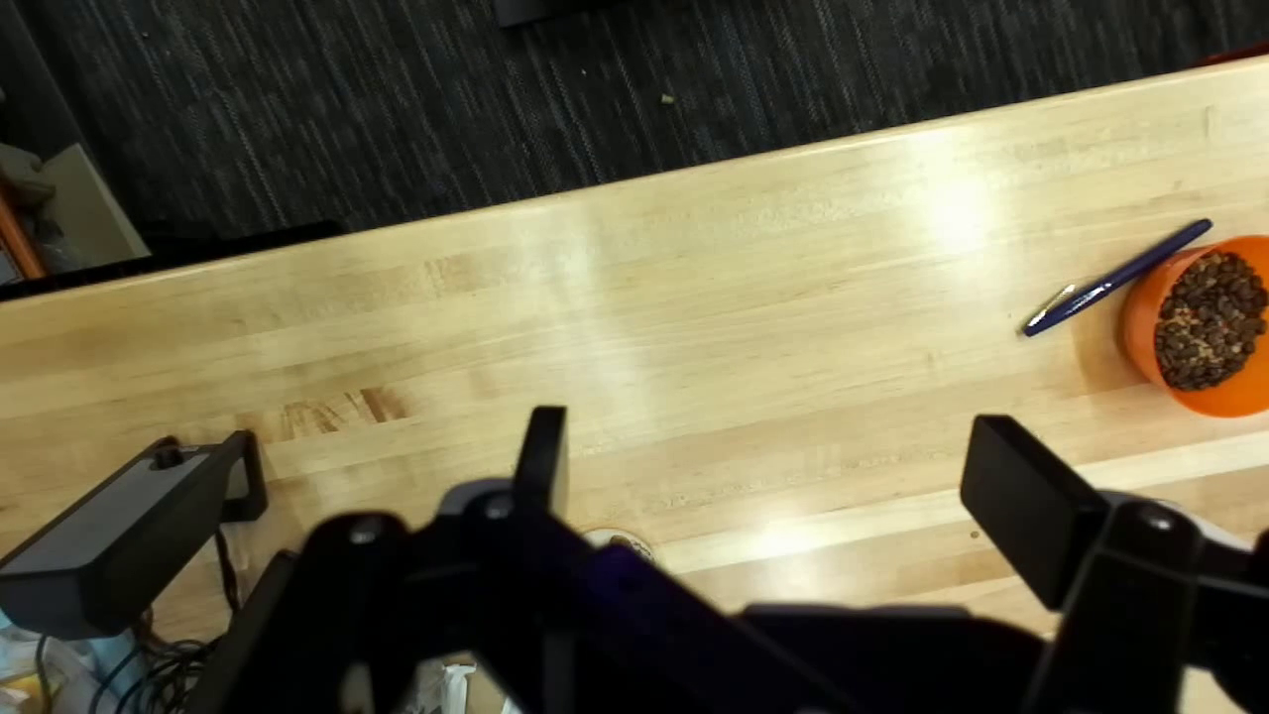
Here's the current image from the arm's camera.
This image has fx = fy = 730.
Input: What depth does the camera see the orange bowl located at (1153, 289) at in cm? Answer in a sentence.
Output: The camera is 47.6 cm from the orange bowl located at (1153, 289).
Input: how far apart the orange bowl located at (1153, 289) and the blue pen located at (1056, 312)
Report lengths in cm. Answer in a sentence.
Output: It comes to 5.7 cm.
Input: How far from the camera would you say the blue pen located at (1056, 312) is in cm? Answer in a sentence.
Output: The blue pen located at (1056, 312) sits about 50.1 cm away.
